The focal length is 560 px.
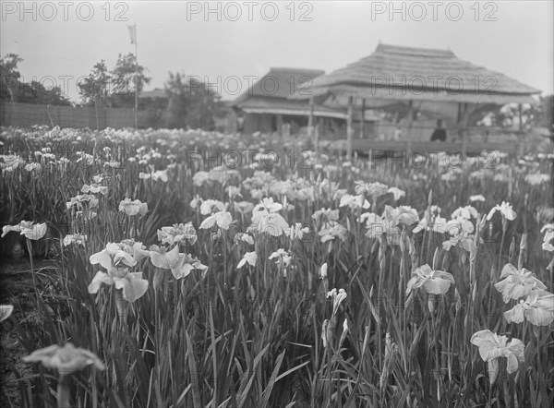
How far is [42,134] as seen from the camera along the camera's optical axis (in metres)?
1.83

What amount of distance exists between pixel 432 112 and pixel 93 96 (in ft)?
32.3

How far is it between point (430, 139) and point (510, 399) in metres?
9.98

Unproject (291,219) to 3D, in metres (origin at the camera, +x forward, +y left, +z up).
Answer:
(3.24, -0.08, -0.09)

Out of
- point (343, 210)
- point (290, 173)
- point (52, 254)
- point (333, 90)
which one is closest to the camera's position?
point (52, 254)

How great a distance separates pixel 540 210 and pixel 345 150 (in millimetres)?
4760

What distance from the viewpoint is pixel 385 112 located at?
524 inches

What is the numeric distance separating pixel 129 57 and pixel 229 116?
2.48m

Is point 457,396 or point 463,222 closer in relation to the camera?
point 457,396

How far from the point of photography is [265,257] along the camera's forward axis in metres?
2.29

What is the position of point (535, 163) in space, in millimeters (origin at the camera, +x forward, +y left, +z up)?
(6363, -2963, 459)

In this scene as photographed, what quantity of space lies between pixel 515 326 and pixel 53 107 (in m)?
1.89

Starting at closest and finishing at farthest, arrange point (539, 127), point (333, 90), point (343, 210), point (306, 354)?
point (306, 354)
point (343, 210)
point (333, 90)
point (539, 127)

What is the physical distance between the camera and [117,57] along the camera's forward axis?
75.0 inches

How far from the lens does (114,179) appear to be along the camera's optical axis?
74.1 inches

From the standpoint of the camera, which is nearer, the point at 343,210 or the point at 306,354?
the point at 306,354

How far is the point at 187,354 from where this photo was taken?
61.4 inches

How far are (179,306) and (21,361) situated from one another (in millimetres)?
456

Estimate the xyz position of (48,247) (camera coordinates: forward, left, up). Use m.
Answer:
(1.74, 0.72, -0.14)

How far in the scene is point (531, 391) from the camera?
1.69 metres

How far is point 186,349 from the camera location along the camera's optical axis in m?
1.64

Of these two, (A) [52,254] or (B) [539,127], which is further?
(B) [539,127]

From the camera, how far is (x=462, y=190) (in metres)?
4.75
